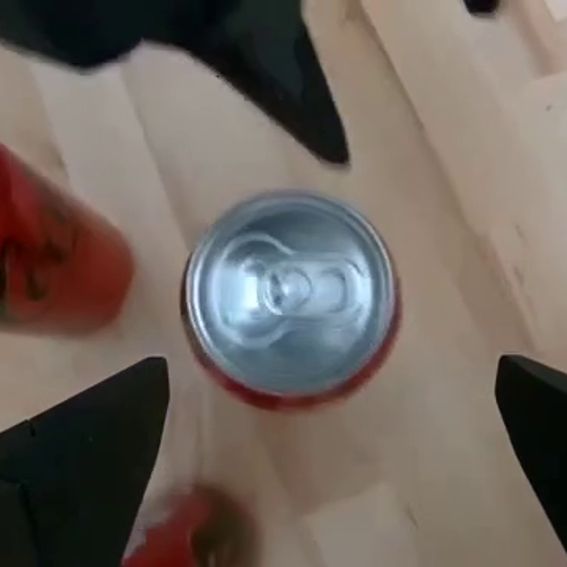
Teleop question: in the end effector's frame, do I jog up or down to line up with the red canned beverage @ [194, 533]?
Down.

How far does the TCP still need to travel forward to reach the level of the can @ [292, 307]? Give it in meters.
0.026 m.

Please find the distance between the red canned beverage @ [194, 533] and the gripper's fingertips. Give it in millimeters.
110 mm.

